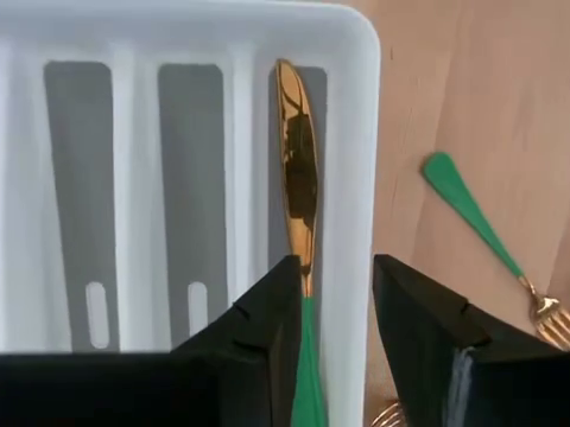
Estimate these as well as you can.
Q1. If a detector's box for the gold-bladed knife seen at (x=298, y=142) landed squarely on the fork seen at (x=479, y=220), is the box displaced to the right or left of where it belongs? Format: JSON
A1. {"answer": "right"}

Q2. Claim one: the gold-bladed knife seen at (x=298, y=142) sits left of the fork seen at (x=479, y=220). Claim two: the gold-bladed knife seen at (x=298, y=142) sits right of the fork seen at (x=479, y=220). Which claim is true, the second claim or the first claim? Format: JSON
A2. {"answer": "the first claim"}

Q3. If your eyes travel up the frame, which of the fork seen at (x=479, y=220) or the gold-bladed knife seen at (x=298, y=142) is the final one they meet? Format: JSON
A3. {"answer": "the gold-bladed knife"}

